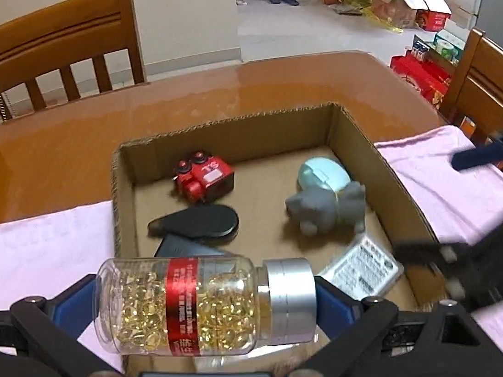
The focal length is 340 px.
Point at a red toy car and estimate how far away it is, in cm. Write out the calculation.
Position in the image: (205, 178)
Edge pixels: (178, 191), (226, 163)
Size in pixels = √((226 - 178)² + (191 - 163)²) = 56 px
Physical size ≈ 5.7 cm
Depth = focal length · physical size / size in pixels = 340 · 5.7 / 56 = 34.6 cm
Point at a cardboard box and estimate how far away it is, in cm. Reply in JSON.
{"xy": [396, 4], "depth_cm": 226.3}
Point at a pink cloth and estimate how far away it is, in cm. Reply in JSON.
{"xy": [14, 261], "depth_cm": 33.8}
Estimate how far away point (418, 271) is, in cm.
25.3
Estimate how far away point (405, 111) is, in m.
0.456
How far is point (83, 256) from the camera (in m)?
0.337
